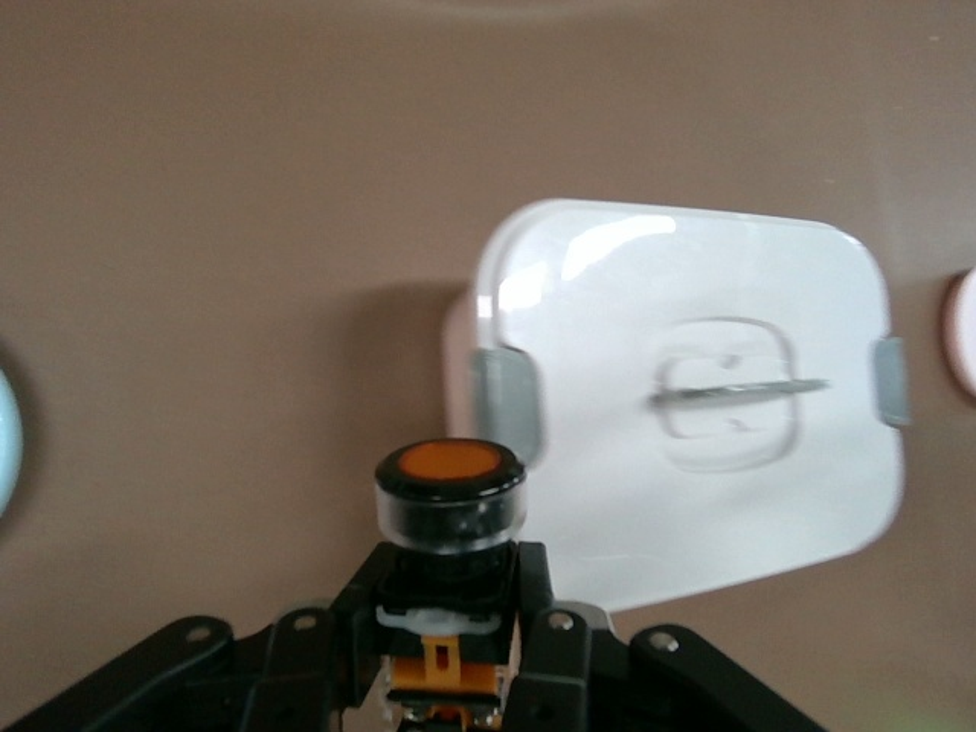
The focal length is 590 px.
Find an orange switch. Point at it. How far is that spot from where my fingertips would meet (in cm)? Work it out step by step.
Where the fingertips would meet: at (455, 596), depth ≈ 16.4 cm
Orange switch: at (450, 526), depth ≈ 12.5 cm
Forward = object depth - fingertip depth = 12.5 - 16.4 = -3.9 cm
Right of the fingertips ≈ 0.1 cm
Down from the fingertips ≈ -3.0 cm
Total distance = √(forward² + right² + down²) = √((-3.9)² + 0.1² + (-3.0)²) = 4.9 cm
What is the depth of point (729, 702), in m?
0.093
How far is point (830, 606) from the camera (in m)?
0.606
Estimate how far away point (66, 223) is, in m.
0.370
